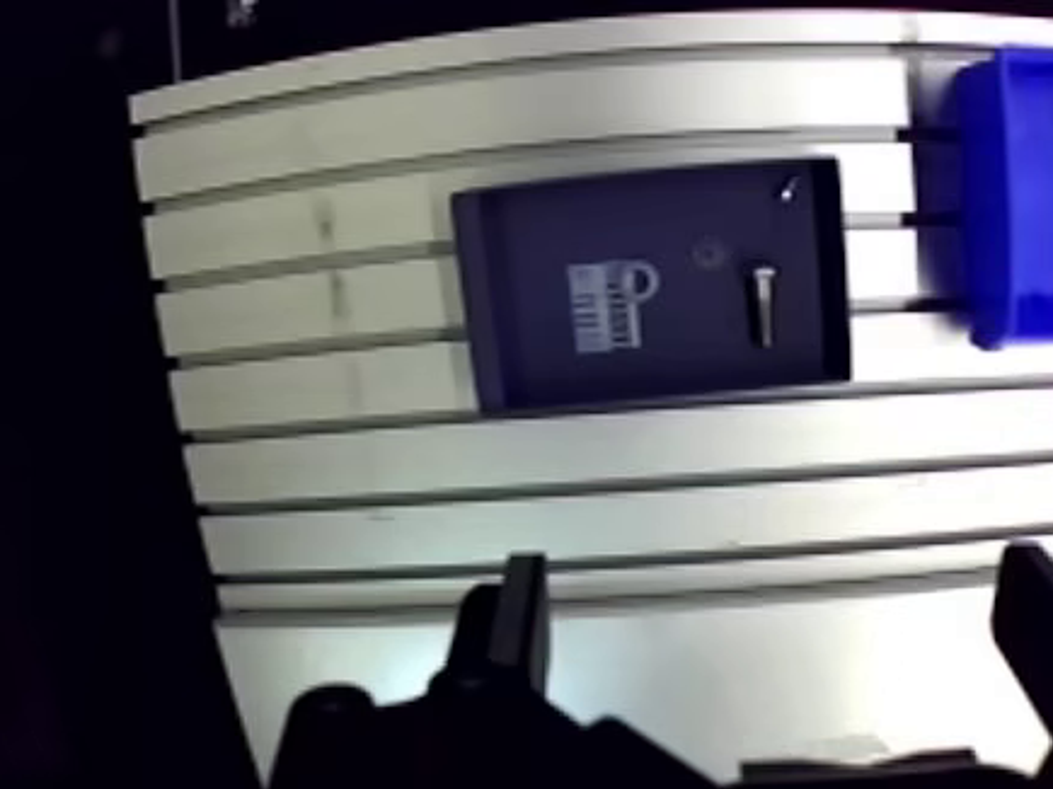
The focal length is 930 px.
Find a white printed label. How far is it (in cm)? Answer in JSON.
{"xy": [608, 286], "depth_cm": 51.5}
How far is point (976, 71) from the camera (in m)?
0.445
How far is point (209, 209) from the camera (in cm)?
50.9
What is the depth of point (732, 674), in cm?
58.9
